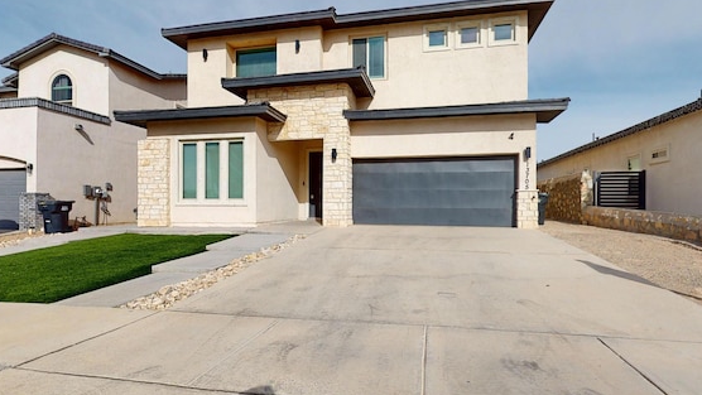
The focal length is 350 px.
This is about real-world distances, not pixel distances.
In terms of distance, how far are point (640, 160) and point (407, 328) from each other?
1656 centimetres

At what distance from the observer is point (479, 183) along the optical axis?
1193cm

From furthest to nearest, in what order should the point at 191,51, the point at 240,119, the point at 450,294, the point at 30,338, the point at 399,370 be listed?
the point at 191,51
the point at 240,119
the point at 450,294
the point at 30,338
the point at 399,370

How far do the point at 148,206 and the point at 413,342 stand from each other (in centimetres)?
1160

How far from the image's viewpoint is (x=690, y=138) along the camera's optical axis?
11890mm

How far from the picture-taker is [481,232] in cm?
1031

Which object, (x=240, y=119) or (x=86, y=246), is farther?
(x=240, y=119)

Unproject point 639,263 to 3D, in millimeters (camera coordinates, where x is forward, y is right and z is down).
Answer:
(6703, 5515, 1259)

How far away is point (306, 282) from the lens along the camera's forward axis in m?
5.49

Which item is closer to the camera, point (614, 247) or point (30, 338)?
point (30, 338)

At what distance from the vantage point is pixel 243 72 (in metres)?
14.7

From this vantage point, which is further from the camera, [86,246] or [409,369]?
[86,246]

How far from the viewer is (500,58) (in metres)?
12.7

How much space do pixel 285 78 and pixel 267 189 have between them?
3.84m

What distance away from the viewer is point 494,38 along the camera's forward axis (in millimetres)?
12752

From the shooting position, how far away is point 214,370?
2840 mm

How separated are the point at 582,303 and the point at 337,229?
24.8ft

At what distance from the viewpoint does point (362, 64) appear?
44.7ft

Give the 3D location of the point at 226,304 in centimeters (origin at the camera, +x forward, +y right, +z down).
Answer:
(455, -163, 141)

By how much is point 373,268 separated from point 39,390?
15.0 ft

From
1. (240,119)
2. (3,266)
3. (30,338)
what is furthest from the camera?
(240,119)

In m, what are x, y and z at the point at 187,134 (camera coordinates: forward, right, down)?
(11.87, -5.55, -2.14)

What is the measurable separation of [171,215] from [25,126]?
659 cm
